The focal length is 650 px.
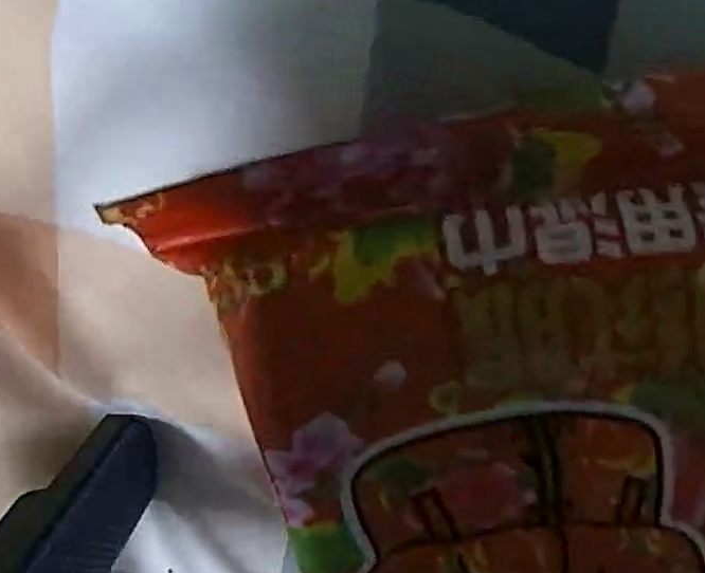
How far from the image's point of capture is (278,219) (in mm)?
72

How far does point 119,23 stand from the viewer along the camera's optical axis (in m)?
0.072

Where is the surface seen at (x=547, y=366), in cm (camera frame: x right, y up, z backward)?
(2.2, -0.9, -7.0)

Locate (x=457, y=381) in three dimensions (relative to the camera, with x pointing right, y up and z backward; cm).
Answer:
(1.2, -1.1, -7.2)

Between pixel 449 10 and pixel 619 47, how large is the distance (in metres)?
0.021

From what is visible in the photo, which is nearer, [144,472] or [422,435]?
[422,435]

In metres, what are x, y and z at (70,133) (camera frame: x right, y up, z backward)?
(-0.038, 0.019, -0.078)

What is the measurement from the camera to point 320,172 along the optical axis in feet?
0.226

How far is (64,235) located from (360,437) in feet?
0.161

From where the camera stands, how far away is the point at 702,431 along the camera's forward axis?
0.230 ft

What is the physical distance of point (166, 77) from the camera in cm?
7.3

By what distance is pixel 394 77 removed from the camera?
0.073 m

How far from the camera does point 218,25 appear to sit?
0.233ft

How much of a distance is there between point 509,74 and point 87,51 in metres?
0.053

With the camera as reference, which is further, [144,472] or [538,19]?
[144,472]

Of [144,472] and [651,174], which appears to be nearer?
[651,174]

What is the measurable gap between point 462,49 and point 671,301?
38 mm

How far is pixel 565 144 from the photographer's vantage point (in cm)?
6.4

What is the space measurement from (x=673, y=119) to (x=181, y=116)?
5.6 centimetres

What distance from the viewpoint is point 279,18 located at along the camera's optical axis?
0.071m

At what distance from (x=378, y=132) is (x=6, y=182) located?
0.176 ft
